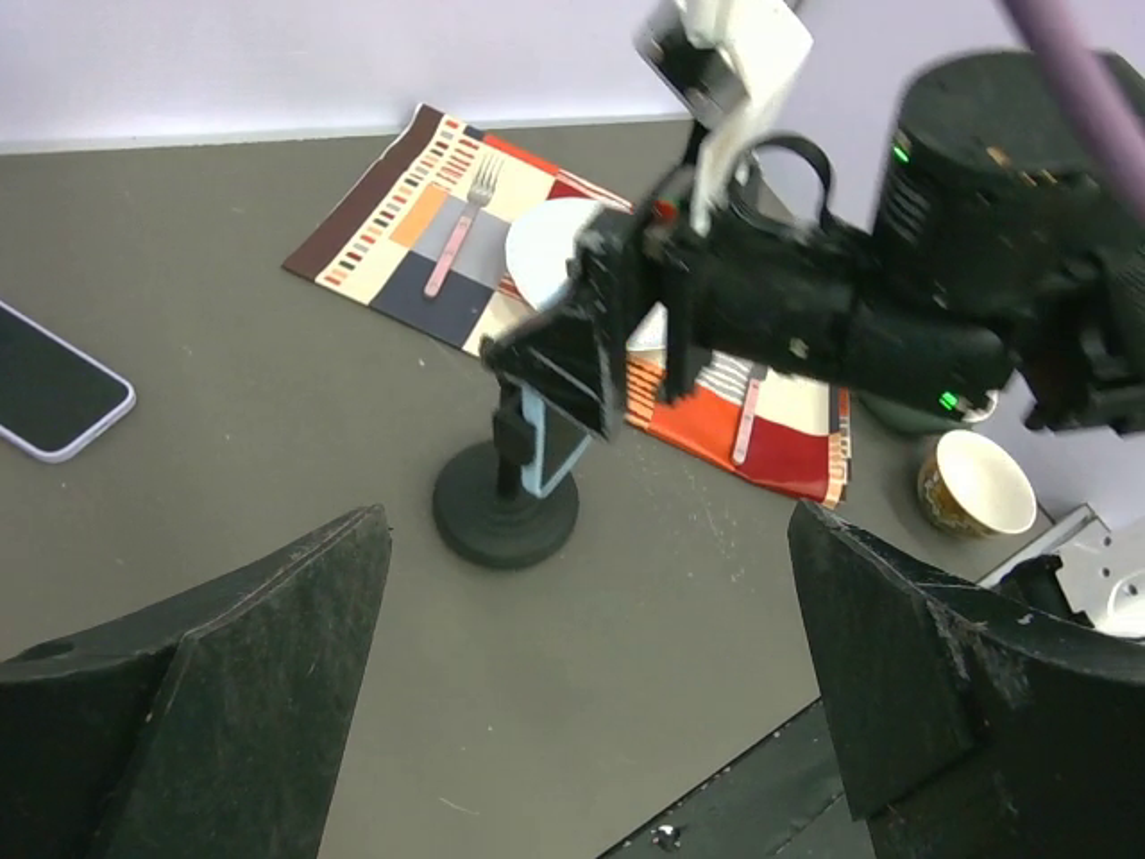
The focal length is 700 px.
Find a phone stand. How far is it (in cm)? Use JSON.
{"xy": [498, 527], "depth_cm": 52.5}
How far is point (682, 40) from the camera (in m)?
0.216
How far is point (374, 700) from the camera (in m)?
0.456
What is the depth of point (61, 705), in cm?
5.8
